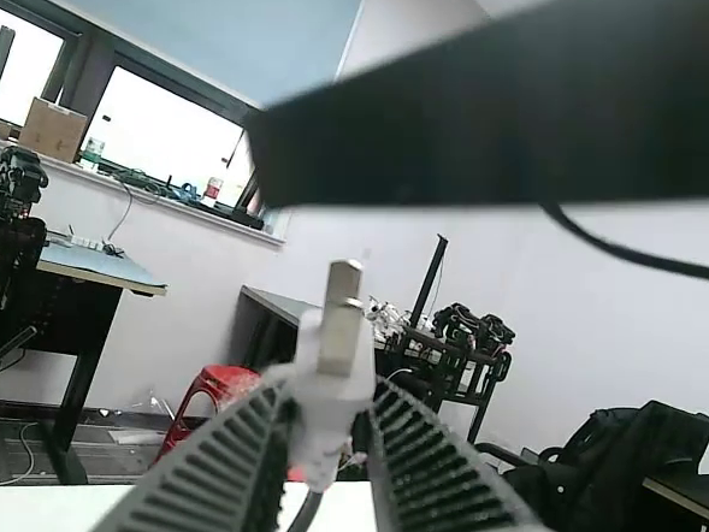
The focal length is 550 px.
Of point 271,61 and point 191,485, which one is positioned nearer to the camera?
point 191,485

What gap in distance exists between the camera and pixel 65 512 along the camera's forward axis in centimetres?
37.3

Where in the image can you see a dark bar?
(502,117)

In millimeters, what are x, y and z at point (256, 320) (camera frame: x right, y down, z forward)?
(-311, 175, 1730)

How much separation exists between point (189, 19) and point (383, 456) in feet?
5.015

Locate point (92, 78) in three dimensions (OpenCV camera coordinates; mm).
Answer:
(-665, -474, 1366)

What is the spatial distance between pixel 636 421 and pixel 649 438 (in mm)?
29

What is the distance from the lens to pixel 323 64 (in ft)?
5.384

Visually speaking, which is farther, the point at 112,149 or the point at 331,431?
the point at 112,149

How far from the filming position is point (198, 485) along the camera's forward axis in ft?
0.286

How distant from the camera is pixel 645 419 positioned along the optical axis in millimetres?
844

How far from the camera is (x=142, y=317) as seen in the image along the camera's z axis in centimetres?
152.9

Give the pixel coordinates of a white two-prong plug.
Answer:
[340,320]

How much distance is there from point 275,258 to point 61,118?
2.302ft

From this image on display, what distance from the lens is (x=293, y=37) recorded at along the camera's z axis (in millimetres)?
1569

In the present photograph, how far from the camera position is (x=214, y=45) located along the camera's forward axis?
4.761 feet

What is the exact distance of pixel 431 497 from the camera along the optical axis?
0.290 ft

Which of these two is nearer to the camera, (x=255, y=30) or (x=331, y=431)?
(x=331, y=431)

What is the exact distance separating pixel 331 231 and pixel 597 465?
1.148 meters
